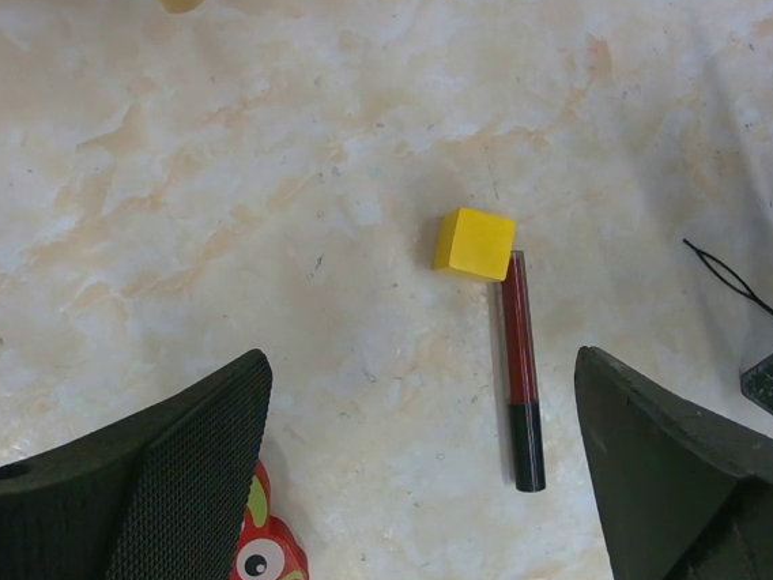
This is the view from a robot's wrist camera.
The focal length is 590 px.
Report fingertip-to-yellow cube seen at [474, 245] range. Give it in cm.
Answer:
Roughly 9.6 cm.
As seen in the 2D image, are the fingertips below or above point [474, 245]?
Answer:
Below.
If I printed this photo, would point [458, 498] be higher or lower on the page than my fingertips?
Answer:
Lower.
